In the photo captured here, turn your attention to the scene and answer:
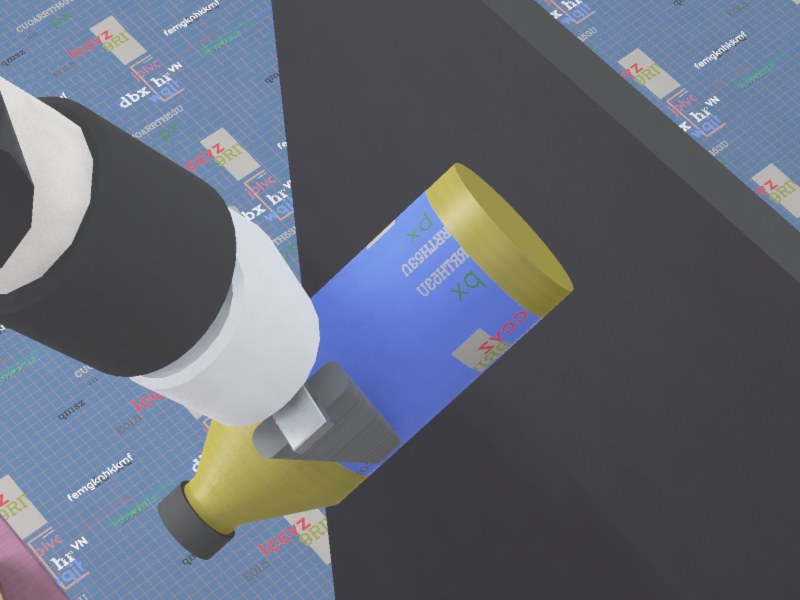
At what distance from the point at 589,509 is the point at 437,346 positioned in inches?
21.76

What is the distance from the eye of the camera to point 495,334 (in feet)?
2.682

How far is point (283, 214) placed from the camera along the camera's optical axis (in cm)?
231.7

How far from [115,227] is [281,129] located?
1.708 metres

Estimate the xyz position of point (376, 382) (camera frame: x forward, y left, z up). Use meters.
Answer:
(0.816, 0.009, -0.031)

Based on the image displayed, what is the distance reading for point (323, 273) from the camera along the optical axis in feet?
4.914

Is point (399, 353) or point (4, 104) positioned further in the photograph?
point (399, 353)

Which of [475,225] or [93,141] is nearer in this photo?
[93,141]

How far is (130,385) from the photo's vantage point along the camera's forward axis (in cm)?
220.4

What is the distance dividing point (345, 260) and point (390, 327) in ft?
2.092

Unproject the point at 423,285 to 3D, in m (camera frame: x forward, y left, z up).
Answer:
(0.809, -0.009, 0.005)

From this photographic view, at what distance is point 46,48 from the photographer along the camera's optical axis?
2450 millimetres

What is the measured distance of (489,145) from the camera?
45.89 inches

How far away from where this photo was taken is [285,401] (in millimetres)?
765

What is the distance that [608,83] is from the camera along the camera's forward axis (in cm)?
104.8

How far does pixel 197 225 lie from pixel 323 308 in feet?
0.400

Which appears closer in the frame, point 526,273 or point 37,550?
point 526,273
